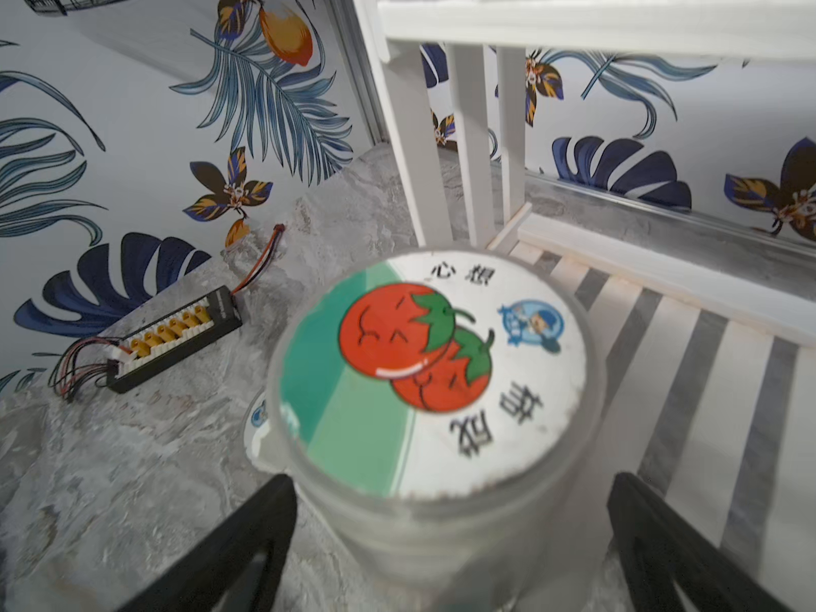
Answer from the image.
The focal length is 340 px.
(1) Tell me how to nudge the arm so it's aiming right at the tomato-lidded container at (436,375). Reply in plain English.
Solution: 0.5 cm to the left and 3.9 cm up to line up with the tomato-lidded container at (436,375).
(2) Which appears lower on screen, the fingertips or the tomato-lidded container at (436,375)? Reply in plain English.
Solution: In the picture, the fingertips appear lower than the tomato-lidded container at (436,375).
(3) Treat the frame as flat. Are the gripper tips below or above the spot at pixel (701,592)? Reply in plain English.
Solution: In the frame, the gripper tips are above the spot at pixel (701,592).
